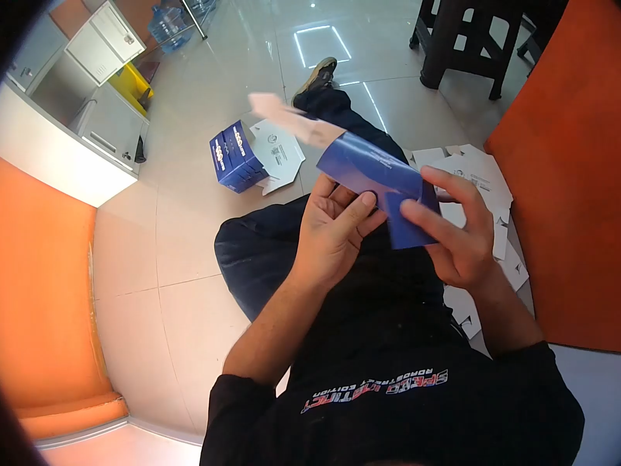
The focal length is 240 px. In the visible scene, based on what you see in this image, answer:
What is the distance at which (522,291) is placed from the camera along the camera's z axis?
49.0cm

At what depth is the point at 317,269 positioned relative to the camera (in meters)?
0.237

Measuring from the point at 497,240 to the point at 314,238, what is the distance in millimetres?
575

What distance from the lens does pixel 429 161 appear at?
2.113 feet

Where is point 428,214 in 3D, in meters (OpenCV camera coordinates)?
(0.096, -0.016, 0.178)

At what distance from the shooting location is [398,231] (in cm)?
18.4

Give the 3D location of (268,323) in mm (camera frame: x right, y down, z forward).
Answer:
(-52, 107, 269)

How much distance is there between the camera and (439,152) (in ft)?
2.116

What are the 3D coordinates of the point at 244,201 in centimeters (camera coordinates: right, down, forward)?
(-21.0, -9.9, 72.9)

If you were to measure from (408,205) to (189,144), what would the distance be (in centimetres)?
102.0

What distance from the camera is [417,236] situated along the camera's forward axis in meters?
0.185

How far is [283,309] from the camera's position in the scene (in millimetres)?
259

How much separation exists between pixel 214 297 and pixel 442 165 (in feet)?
2.738

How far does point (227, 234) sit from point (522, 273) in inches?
33.54

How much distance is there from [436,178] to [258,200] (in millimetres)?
606

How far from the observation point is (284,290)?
0.846 feet

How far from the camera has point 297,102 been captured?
0.682m
